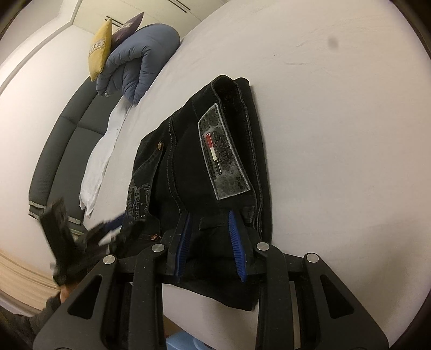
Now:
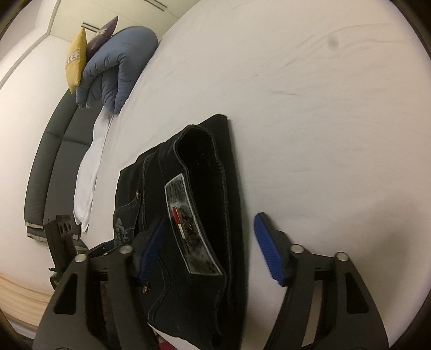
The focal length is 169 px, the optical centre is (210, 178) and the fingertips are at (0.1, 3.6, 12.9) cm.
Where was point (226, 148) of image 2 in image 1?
[249, 99]
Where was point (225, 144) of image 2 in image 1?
[248, 97]
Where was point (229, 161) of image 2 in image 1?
[251, 107]
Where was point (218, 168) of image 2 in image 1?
[242, 107]
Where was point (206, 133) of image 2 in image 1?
[233, 83]
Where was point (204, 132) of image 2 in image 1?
[232, 81]
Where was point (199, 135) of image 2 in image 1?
[227, 84]
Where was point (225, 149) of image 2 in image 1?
[248, 99]
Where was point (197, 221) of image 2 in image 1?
[230, 138]
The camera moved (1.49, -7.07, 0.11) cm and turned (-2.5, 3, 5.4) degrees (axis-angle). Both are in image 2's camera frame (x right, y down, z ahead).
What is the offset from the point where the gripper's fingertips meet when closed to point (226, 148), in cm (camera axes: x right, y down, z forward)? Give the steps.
Same point in image 1: (249, 99)
Lens distortion: too large to triangulate
Estimated depth: about 16.7 cm
Right of the camera = (x - centre x) * depth / focal length = (226 - 210) * 16.7 / 169 = 1.6 cm
Down from the camera = (y - centre y) * depth / focal length = (148 - 178) * 16.7 / 169 = -3.0 cm
Offset = (right, down, depth) - fingertips = (1.6, -3.0, 16.7) - (0.1, 3.6, 12.9) = (1.5, -6.6, 3.8) cm
Is that point where the fingertips would close? no
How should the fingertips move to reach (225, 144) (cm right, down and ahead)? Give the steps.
Same point in image 1: (248, 97)
Lens distortion: too large to triangulate
Estimated depth: about 16.8 cm
Right of the camera = (x - centre x) * depth / focal length = (225 - 210) * 16.8 / 169 = 1.5 cm
Down from the camera = (y - centre y) * depth / focal length = (144 - 178) * 16.8 / 169 = -3.4 cm
Offset = (right, down, depth) - fingertips = (1.5, -3.4, 16.8) - (0.1, 3.6, 12.9) = (1.4, -7.0, 3.9) cm
Is that point where the fingertips would close? no
